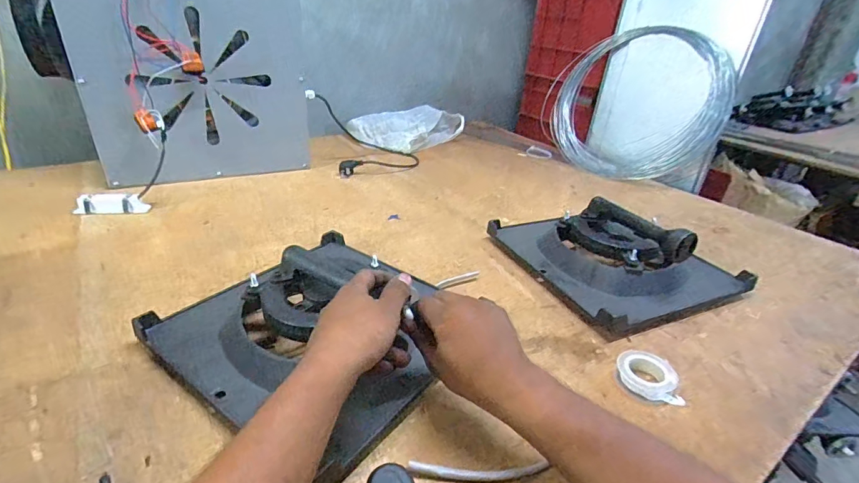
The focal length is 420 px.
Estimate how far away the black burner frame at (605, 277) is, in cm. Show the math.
Endpoints: (488, 222), (756, 282)
Physical size ~ 43.7 cm
Apparent size = sqrt((756 - 488)**2 + (282 - 222)**2) = 275 px
Distance from the camera = focal length * physical size / apparent size = 420 * 43.7 / 275 = 66.7 cm
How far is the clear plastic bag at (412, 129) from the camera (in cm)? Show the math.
Endpoints: (354, 136), (464, 118)
Physical size ~ 34.1 cm
Apparent size = sqrt((464 - 354)**2 + (136 - 118)**2) = 111 px
Distance from the camera = focal length * physical size / apparent size = 420 * 34.1 / 111 = 129.0 cm
